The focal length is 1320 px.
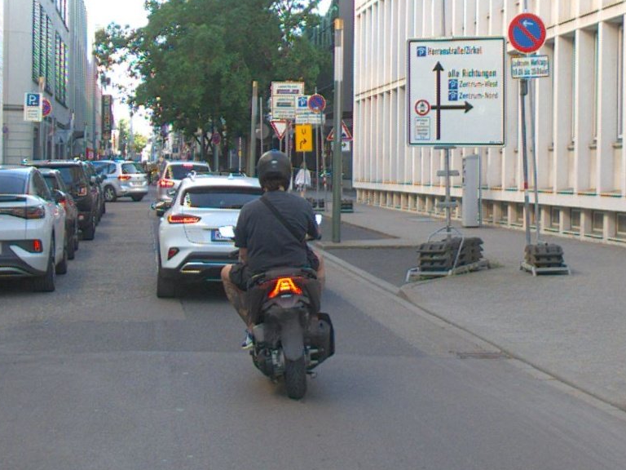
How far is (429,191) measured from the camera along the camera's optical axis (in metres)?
38.9

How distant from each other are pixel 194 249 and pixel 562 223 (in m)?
12.5

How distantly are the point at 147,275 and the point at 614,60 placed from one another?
9.52 meters

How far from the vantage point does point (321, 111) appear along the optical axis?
44.5 meters

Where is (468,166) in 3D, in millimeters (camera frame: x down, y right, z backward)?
(-1541, 3707, -31251)

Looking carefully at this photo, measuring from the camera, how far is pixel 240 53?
219 feet

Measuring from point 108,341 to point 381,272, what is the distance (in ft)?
29.7

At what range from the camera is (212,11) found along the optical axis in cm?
6840

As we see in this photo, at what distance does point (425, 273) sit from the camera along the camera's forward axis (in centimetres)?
1960

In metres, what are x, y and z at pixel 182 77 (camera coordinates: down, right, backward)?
(-7.30, -6.34, -64.09)

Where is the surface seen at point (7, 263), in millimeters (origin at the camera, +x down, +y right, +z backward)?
(340, -3784, -16489)

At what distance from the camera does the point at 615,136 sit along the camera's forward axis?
77.8ft

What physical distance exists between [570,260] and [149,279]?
6.59m

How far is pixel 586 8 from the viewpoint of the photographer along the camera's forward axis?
81.7ft

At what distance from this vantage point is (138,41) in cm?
6910

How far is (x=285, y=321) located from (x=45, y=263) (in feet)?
28.0

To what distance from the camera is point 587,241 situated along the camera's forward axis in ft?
80.7
